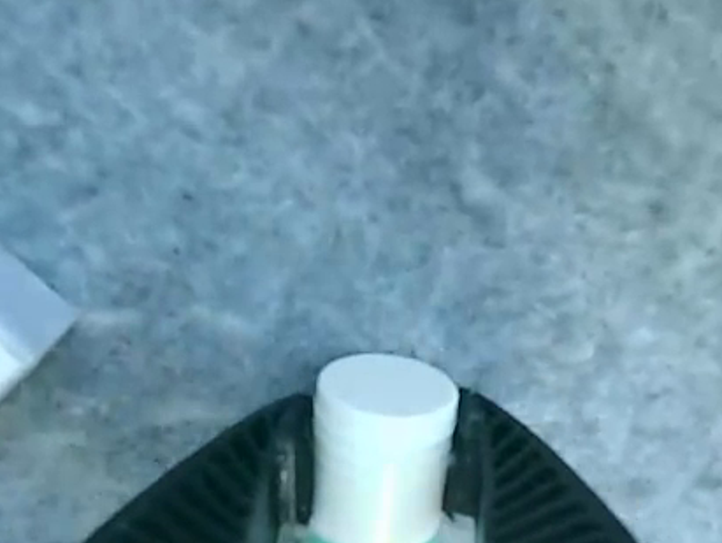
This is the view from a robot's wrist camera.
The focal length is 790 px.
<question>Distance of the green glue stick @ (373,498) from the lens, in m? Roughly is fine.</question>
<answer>Approximately 0.11 m.</answer>
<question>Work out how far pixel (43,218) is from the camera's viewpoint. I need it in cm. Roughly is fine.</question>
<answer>I'd estimate 11 cm.</answer>
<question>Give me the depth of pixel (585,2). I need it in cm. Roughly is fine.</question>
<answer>About 10 cm.</answer>
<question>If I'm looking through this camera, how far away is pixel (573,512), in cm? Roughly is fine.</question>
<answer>Depth: 10 cm.</answer>
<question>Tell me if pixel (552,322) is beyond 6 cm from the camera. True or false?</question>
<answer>True.</answer>
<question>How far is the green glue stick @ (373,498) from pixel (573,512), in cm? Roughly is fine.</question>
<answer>I get 3 cm.</answer>
